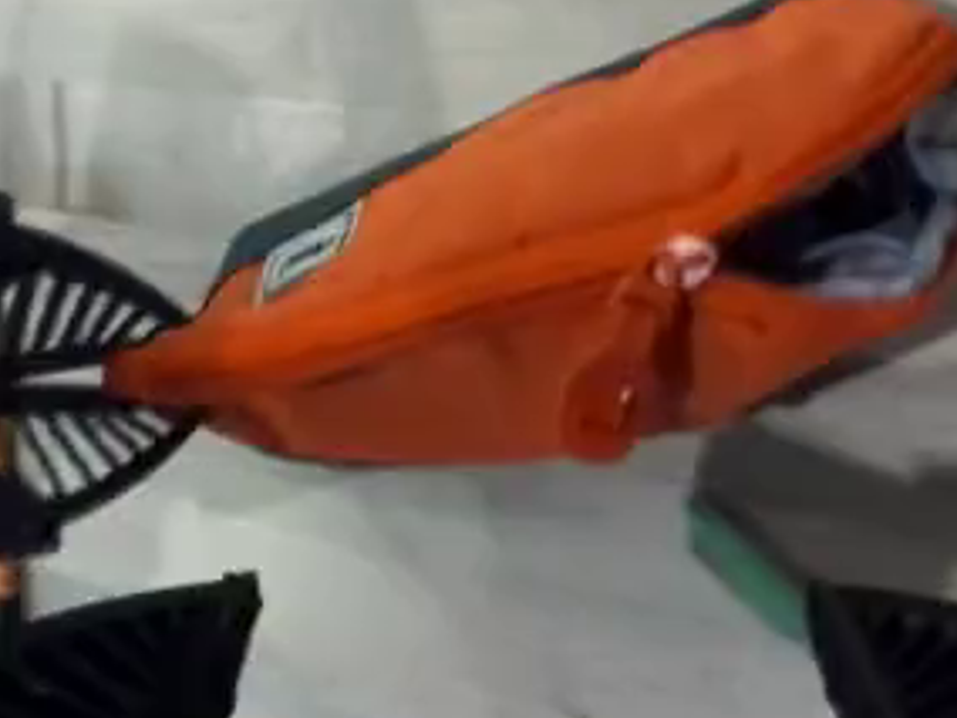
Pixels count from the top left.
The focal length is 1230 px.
Roughly how long would you say the orange bag is?
Answer:
19.2 centimeters.
Quick check: width of the orange bag?
Answer:
8.0 centimeters.
What depth would a depth sensor at the camera report for the orange bag?
Answer:
25.2 centimeters.
